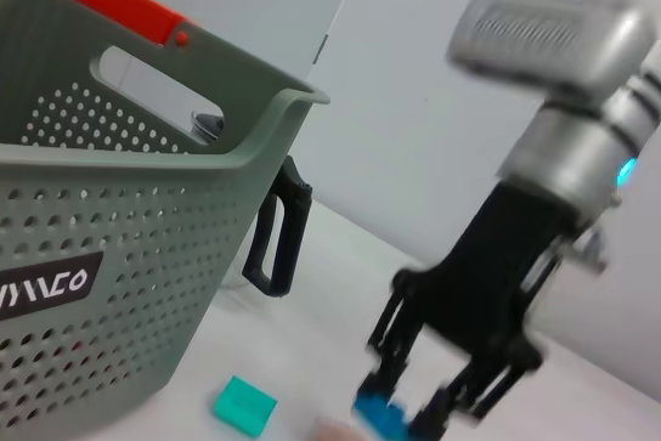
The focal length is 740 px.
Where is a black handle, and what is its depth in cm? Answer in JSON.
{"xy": [294, 193], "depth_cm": 55.6}
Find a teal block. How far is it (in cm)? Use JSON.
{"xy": [243, 406], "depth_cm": 43.6}
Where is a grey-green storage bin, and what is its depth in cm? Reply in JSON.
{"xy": [55, 266], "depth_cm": 26.9}
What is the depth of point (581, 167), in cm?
39.4
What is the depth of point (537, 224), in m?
0.394
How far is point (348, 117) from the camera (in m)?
0.981
